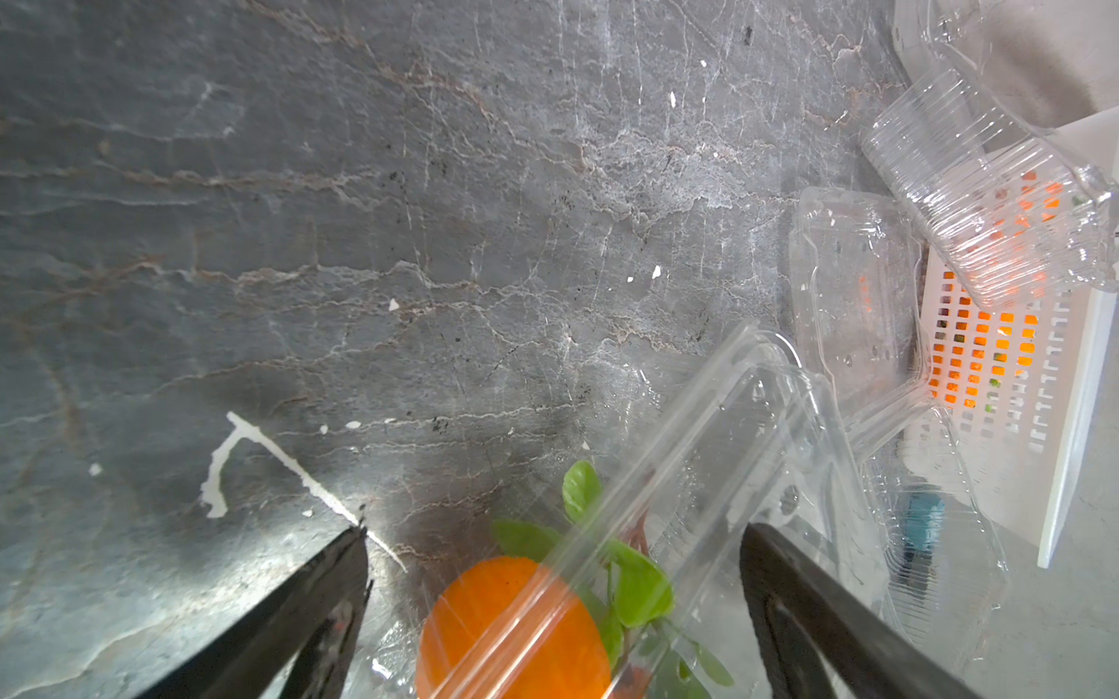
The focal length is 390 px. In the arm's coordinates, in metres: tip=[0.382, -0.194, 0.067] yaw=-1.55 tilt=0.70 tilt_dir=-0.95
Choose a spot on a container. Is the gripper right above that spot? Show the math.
Container: at (693, 503)
Where the gripper would land: (474, 476)
Gap right in the picture ~ 0.125 m
Gap up in the picture ~ -0.047 m
Picture right, in the arm's axes = (cos(yaw), sin(yaw)) = (cos(-1.55), sin(-1.55)) = (0.021, -1.000)
Picture up, in the arm's axes = (-sin(yaw), cos(yaw)) = (1.000, 0.021)
Move = gap right * picture right + gap up * picture up = 0.125 * (0.021, -1.000) + (-0.047) * (1.000, 0.021) = (-0.044, -0.126) m
Target = tip + move = (0.382, -0.194) + (-0.044, -0.126) = (0.338, -0.320) m
Distance to move = sqrt((-0.044)**2 + (-0.126)**2) = 0.133 m
Lined up (within 0.02 m)? 0.133 >= 0.02, so no
